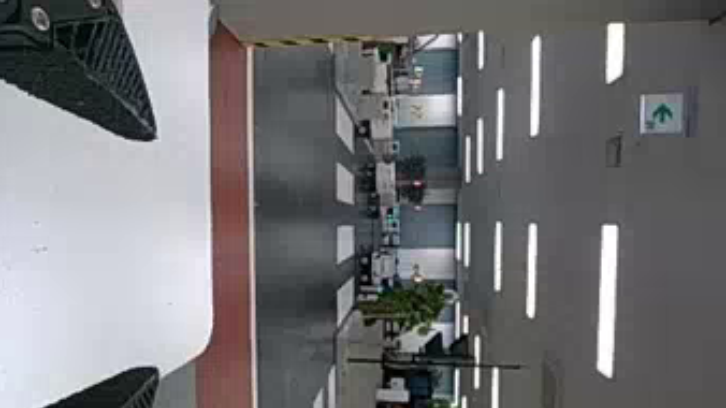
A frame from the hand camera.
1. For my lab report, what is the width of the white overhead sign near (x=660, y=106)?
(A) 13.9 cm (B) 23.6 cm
B
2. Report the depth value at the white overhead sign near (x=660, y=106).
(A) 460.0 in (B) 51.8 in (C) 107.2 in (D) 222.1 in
C
